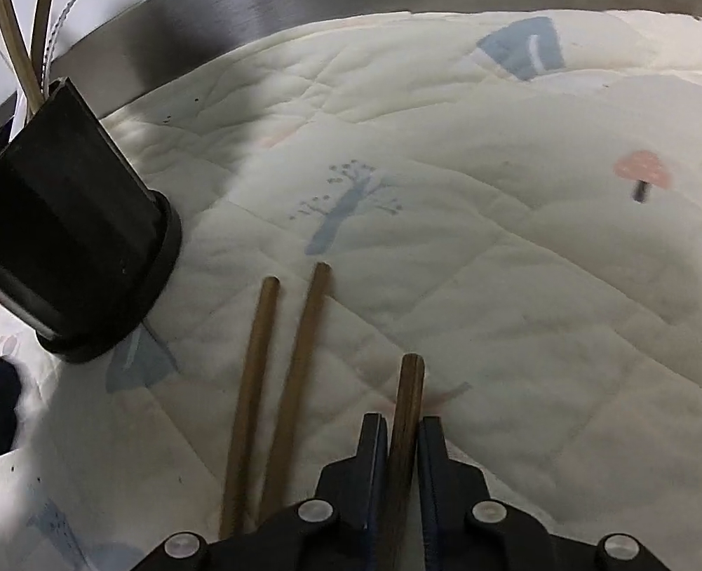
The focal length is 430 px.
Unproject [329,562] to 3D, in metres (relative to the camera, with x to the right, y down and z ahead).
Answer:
(-0.005, 0.050, 0.067)

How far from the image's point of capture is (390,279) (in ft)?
0.54

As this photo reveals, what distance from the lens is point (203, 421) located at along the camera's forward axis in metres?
0.15

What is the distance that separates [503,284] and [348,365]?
0.06m

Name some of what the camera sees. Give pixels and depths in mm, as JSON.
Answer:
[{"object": "quilted cloth", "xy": [606, 319], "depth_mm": 127}]

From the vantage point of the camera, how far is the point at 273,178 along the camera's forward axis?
8.85 inches

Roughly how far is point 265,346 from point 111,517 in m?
0.10

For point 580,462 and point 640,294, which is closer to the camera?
point 580,462

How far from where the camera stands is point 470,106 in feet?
0.68

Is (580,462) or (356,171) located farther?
(356,171)

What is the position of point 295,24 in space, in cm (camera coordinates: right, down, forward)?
(-3.8, -16.1, 22.9)

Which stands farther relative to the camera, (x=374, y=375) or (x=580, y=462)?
(x=374, y=375)

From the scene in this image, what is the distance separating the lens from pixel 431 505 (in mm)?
79

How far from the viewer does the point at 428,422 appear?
0.11 m

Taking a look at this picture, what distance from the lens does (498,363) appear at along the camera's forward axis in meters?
0.13

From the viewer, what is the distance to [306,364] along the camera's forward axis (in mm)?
152

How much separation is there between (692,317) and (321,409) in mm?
136

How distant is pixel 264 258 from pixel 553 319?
12.5cm
